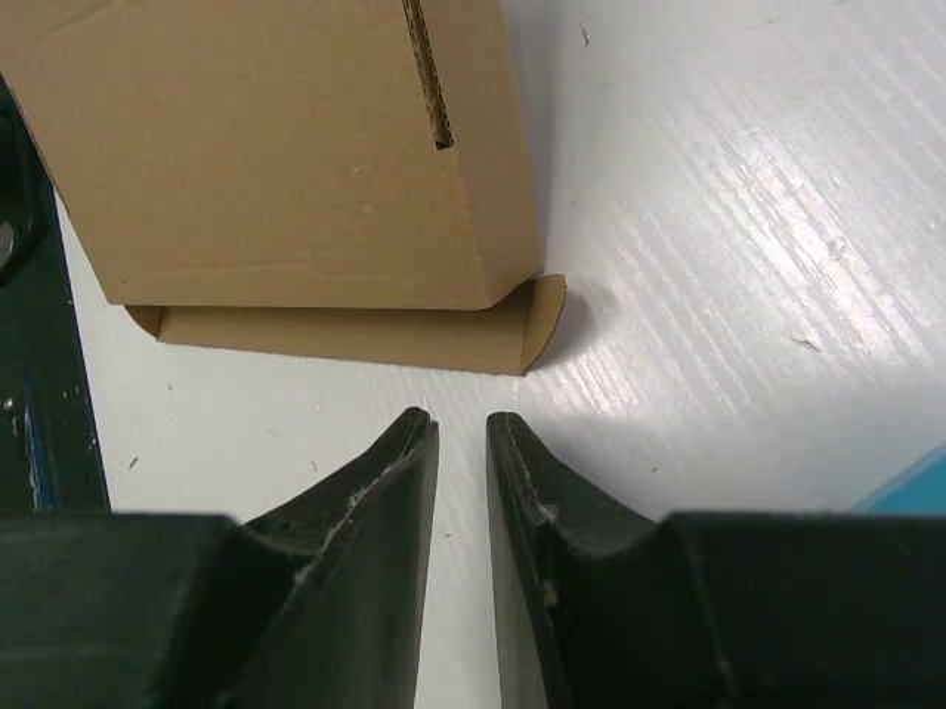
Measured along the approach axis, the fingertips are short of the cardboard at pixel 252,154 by 7 cm.
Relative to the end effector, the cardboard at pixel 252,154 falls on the left.
